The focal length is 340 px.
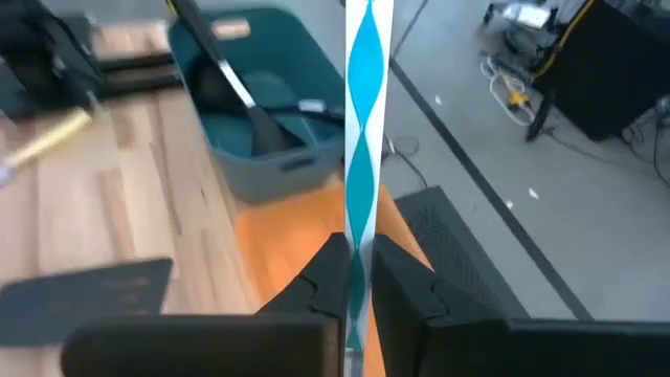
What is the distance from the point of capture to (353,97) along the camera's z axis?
100 mm

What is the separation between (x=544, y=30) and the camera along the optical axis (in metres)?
2.25

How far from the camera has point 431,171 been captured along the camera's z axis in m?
1.67

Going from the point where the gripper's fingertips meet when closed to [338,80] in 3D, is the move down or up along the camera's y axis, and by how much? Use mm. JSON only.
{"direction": "up", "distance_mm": 161}

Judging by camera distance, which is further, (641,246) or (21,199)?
(641,246)

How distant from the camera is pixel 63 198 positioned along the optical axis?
414mm

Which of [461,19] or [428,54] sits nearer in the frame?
[428,54]

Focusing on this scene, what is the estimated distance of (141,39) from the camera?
22.86 inches

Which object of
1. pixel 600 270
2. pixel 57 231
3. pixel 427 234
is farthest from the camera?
pixel 600 270

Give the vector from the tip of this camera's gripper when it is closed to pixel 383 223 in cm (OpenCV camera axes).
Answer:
(5.6, 2.4, 33.1)

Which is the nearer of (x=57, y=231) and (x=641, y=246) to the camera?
(x=57, y=231)

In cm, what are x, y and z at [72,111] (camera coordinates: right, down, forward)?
(-36.9, -11.3, 47.9)

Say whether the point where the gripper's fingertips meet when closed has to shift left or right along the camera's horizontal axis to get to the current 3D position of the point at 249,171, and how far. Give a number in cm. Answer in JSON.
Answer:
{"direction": "left", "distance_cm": 9.9}

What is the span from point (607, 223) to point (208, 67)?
1959mm

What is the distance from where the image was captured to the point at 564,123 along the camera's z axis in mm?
2035

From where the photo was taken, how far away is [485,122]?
1.93 metres

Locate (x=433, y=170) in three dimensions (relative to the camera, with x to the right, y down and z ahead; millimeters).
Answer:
(503, -102, 1675)

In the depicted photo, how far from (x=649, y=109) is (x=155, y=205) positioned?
2.29m

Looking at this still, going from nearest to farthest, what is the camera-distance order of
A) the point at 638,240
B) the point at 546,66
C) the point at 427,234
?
the point at 427,234 → the point at 638,240 → the point at 546,66

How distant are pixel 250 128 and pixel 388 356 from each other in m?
0.48

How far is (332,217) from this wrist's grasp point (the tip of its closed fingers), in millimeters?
346

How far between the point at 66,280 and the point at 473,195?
1.60 m

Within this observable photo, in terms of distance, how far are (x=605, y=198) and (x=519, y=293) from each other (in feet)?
2.76

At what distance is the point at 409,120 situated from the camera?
1.84 meters

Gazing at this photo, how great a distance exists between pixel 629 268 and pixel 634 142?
937mm

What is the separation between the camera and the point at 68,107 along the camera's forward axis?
47.4 centimetres

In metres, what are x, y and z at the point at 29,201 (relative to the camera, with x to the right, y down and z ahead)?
(-0.364, 0.013, 0.405)
